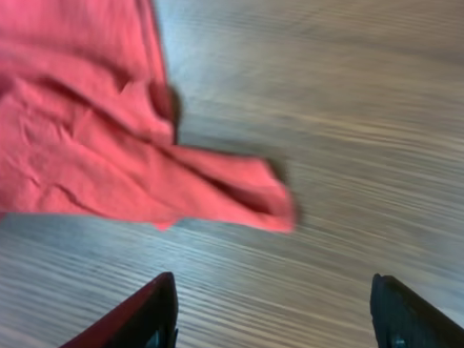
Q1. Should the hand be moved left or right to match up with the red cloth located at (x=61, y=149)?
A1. left

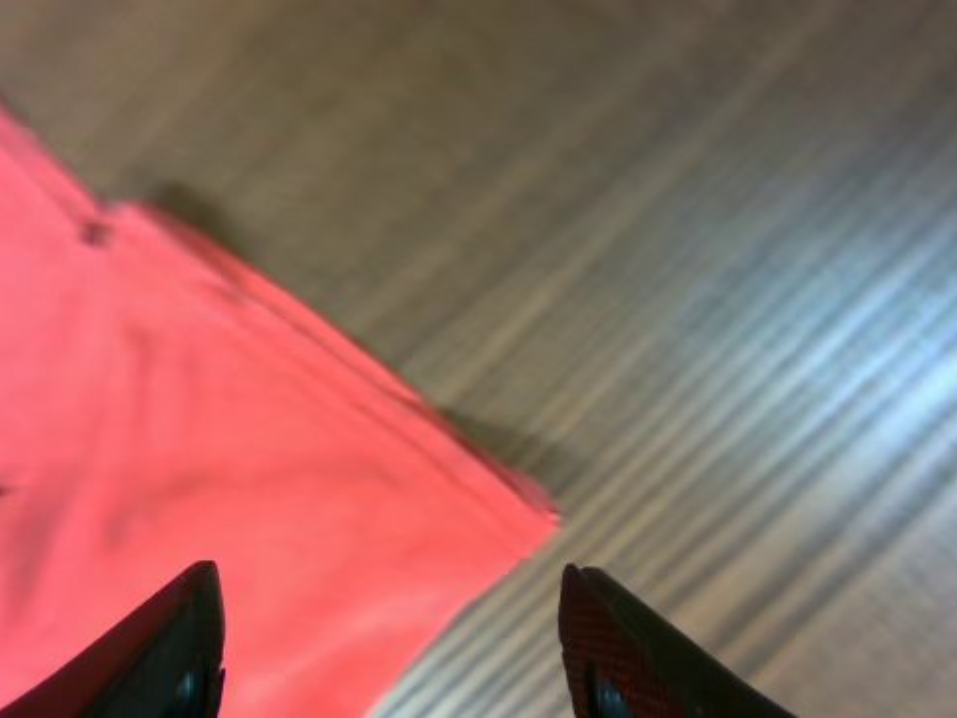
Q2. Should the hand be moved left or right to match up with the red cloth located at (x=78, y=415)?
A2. left

